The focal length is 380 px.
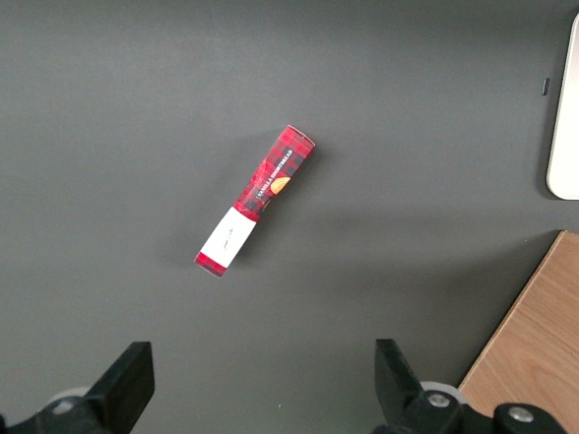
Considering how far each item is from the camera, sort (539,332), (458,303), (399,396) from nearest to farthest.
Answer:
1. (399,396)
2. (539,332)
3. (458,303)

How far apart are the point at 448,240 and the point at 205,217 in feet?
1.193

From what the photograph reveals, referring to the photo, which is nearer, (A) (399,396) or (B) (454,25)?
(A) (399,396)

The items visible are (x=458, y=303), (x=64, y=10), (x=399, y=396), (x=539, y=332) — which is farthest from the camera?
(x=458, y=303)

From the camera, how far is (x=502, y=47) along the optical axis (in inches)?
19.86

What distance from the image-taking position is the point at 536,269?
582 millimetres

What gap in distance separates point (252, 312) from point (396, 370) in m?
0.497

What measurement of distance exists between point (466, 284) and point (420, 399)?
0.550 meters

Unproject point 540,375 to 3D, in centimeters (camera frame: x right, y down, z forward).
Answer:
(33.1, 21.0, 49.9)

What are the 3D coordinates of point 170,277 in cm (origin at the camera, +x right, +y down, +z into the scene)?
(-18.0, 9.1, 57.8)

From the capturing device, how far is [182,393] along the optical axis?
630 mm

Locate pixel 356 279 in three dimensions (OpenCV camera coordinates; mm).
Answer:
(103, 97, 585)

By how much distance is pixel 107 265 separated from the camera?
57.2 cm

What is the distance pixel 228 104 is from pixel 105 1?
198mm

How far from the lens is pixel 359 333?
609mm

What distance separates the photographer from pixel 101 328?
598 mm

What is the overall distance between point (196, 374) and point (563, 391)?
0.511 metres

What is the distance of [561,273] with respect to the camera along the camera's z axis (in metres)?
0.535

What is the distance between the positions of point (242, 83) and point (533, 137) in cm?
41.2

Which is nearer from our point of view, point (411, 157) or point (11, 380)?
point (411, 157)

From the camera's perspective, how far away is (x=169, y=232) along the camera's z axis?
1.843ft

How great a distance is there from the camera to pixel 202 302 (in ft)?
1.933
